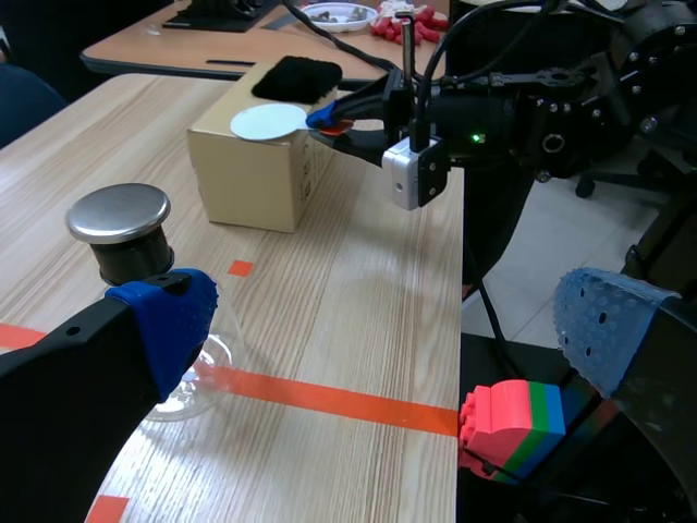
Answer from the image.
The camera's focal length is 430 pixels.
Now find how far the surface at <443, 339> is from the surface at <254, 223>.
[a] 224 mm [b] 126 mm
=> [a]
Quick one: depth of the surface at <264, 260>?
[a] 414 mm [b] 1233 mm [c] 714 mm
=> [a]
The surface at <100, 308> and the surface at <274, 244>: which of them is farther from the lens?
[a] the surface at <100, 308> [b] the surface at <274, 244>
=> [b]
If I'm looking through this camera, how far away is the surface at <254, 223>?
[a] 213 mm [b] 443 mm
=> [b]
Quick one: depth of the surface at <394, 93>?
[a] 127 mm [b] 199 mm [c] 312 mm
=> [c]
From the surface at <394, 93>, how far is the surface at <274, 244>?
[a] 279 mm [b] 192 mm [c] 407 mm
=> [b]
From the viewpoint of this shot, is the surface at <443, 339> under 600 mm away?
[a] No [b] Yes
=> [b]
